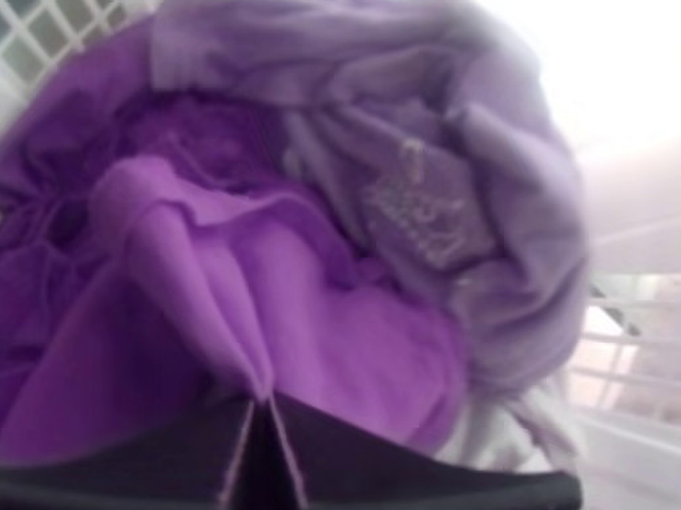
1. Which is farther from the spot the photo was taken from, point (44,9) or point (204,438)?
point (44,9)
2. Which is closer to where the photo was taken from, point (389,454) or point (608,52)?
point (389,454)
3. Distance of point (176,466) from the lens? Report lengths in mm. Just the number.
53
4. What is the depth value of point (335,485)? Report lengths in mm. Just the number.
50
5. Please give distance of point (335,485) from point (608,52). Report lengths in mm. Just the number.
244
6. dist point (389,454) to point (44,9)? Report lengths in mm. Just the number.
258
